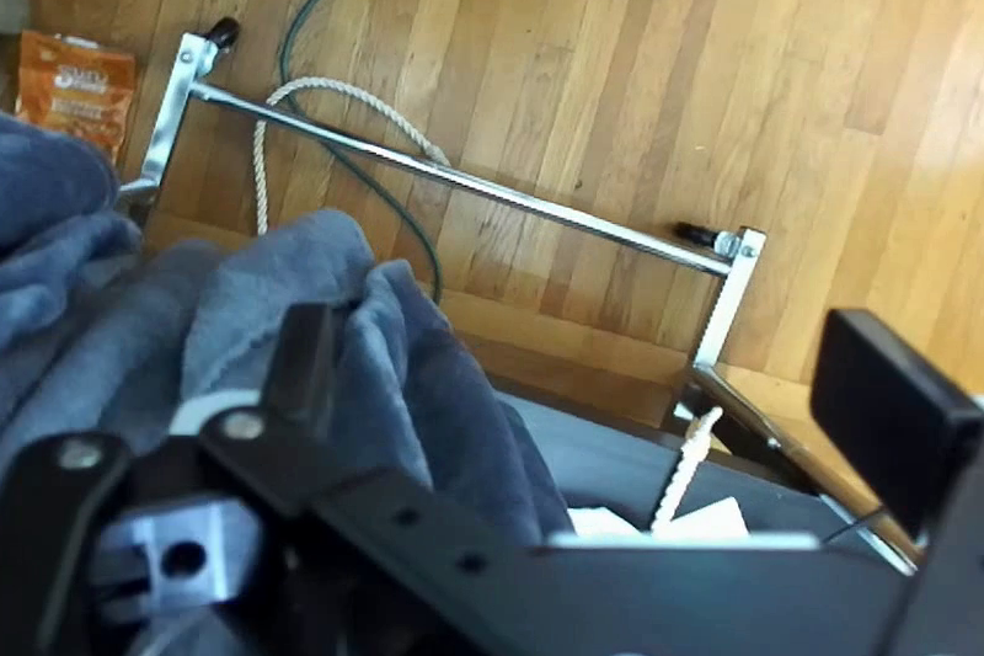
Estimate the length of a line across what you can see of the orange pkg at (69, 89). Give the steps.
Actual size: about 14.4 cm
Edge pixels: (16, 71), (129, 109)
Apparent size = sqrt((129 - 16)^2 + (109 - 71)^2) = 119 px
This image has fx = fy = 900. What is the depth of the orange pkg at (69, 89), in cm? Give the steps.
Distance = focal length * actual size / apparent size = 900 * 14.4 / 119 = 108.9 cm
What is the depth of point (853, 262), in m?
1.216
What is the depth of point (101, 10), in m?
1.134
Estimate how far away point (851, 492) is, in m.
0.746
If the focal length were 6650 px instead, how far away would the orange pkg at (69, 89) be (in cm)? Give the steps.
Distance = focal length * actual size / apparent size = 6650 * 14.4 / 119 = 804.7 cm
